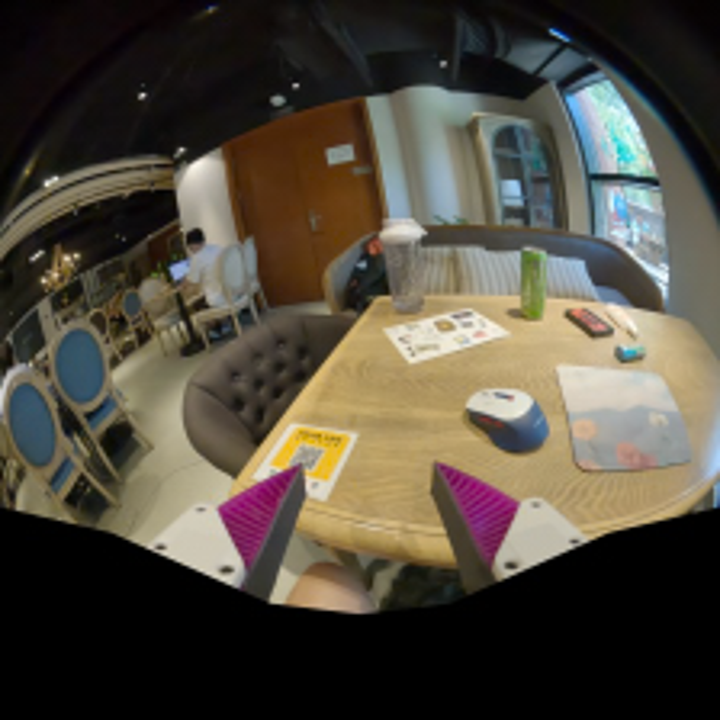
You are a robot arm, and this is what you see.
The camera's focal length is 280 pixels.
> Which object, the green bottle at pixel (535,281) or the wooden door at pixel (313,194), has more distance to the camera?
the wooden door
> Assess if the dark tufted armchair at pixel (252,380) is at a larger distance from the camera than the mouse at pixel (506,409). (Y/N)
Y
> Depth check: which is nearer the camera, the light wooden table at pixel (483,361) or the printed sheet at pixel (445,332)?
the light wooden table
> Let me know how far beyond the point at (528,149) the point at (149,223) sits along the viewing direction. [centimeters] Roughly is fine.
259 cm
> Depth-wise, the point at (396,461) or the point at (178,197): which comes first?
the point at (396,461)
> depth of the point at (316,355)
[centimeters] Roughly is fine.
89 cm
